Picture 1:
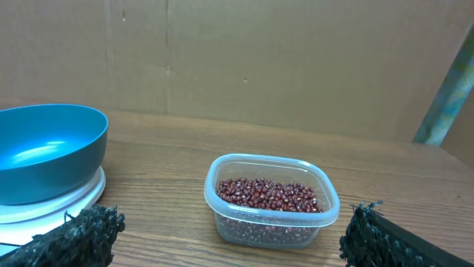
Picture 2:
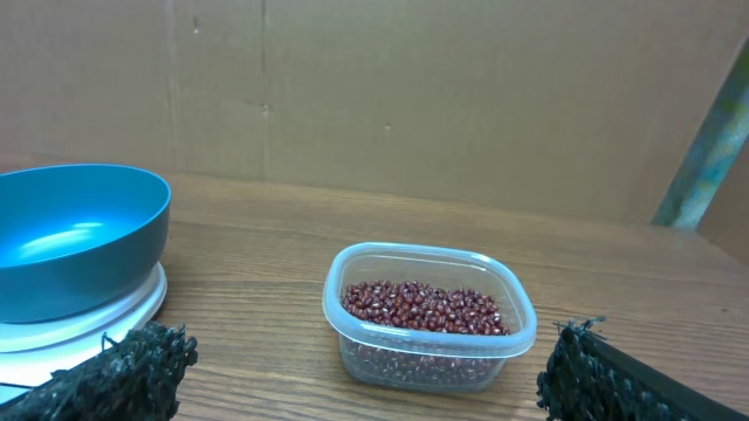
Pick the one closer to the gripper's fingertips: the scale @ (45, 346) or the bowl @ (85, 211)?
scale
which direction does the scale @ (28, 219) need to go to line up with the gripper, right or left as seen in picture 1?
right
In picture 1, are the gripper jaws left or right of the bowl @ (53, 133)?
right
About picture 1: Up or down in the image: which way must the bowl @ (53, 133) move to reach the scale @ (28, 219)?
down
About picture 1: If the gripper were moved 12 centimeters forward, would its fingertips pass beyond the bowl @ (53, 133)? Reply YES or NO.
NO
